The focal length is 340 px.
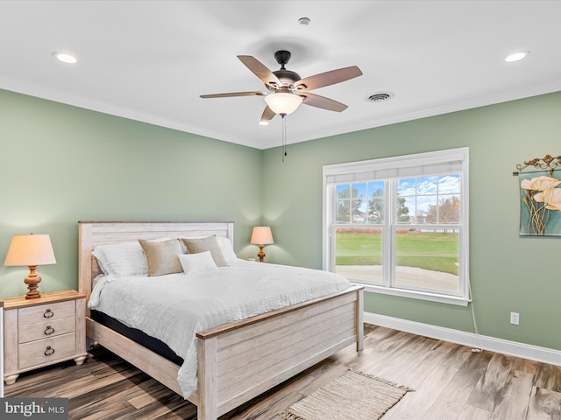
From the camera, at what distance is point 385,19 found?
218 cm

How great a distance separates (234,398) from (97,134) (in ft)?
10.3

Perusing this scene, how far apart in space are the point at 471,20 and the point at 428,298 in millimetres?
2915

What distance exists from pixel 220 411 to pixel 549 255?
3247 millimetres

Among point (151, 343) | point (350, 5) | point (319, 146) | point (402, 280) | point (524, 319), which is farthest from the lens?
point (319, 146)

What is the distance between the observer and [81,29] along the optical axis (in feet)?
7.51

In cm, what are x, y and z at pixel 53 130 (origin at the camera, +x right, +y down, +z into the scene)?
(-234, -82, 346)

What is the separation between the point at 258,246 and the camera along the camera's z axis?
5602 millimetres

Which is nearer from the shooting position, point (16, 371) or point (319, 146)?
point (16, 371)

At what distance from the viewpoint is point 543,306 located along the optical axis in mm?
3221

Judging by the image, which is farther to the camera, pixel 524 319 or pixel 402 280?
pixel 402 280

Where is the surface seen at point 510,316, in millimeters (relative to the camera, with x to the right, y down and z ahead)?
(2327, 1077, 3393)

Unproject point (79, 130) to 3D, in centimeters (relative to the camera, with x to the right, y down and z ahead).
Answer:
(-218, -86, 364)

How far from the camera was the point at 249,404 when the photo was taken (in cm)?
249

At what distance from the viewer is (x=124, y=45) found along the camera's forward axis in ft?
8.23

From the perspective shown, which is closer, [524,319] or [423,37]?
[423,37]

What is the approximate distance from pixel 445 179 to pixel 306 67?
87.0 inches

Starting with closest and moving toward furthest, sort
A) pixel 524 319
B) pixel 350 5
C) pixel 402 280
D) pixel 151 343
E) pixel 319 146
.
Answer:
pixel 350 5, pixel 151 343, pixel 524 319, pixel 402 280, pixel 319 146

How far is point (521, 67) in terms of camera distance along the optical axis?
286cm

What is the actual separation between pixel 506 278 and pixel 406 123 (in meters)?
2.06

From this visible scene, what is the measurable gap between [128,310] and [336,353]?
2.04 meters

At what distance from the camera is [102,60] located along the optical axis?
275cm

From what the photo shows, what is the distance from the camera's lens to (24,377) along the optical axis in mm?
2883
